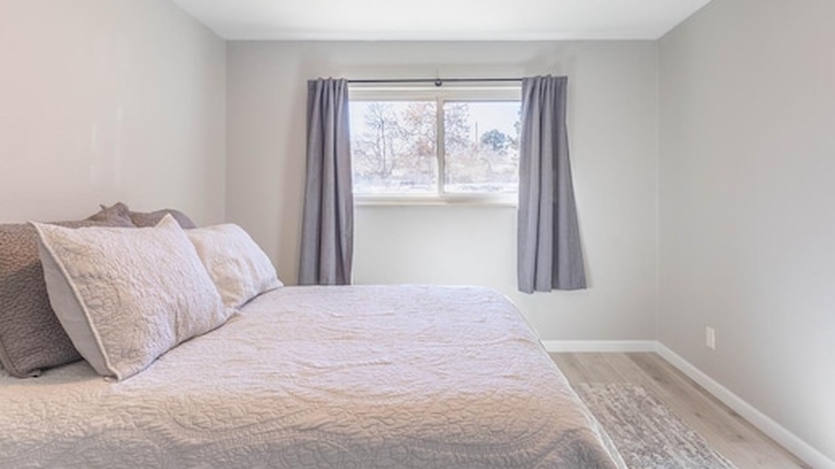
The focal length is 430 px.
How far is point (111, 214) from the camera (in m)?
1.653
